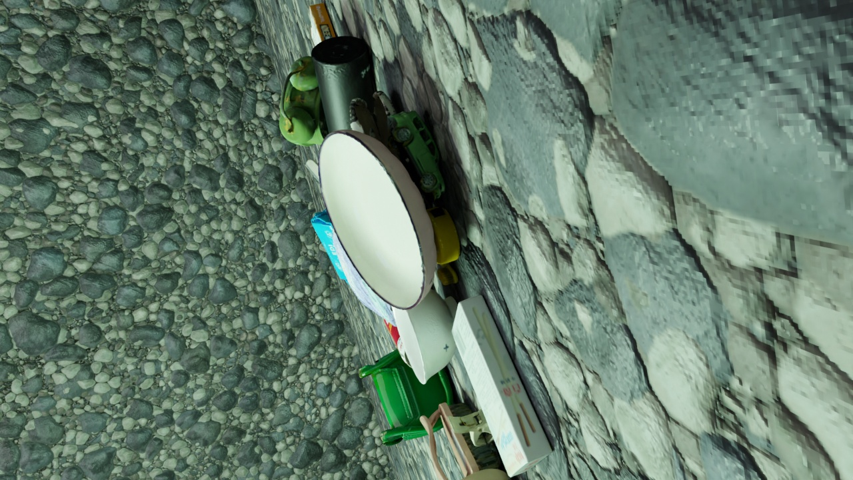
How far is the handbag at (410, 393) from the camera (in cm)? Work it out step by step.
Opposite edges: (395, 350), (425, 436)
True size ≈ 13.1 cm
Apparent size = √((425 - 395)² + (436 - 350)²) = 91 px
Focal length ≈ 610 px
Depth = focal length · true size / apparent size = 610 · 13.1 / 91 = 87.8 cm
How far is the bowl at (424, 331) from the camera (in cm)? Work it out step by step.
Opposite edges: (425, 295), (425, 383)
True size ≈ 10.1 cm
Apparent size = 383 - 295 = 88 px
Depth = focal length · true size / apparent size = 610 · 10.1 / 88 = 70.0 cm
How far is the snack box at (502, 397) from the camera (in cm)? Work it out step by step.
Opposite edges: (460, 301), (531, 466)
True size ≈ 17.1 cm
Apparent size = √((531 - 460)² + (466 - 301)²) = 180 px
Depth = focal length · true size / apparent size = 610 · 17.1 / 180 = 58.0 cm
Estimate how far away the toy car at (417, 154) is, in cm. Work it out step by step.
Opposite edges: (394, 113), (440, 197)
True size ≈ 9.1 cm
Apparent size = √((440 - 394)² + (197 - 113)²) = 96 px
Depth = focal length · true size / apparent size = 610 · 9.1 / 96 = 57.8 cm
